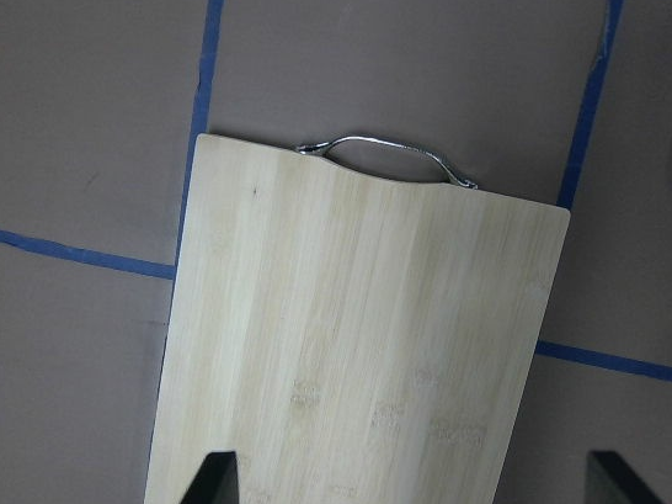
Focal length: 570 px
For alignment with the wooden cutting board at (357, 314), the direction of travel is left.
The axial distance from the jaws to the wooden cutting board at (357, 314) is 8.5in.
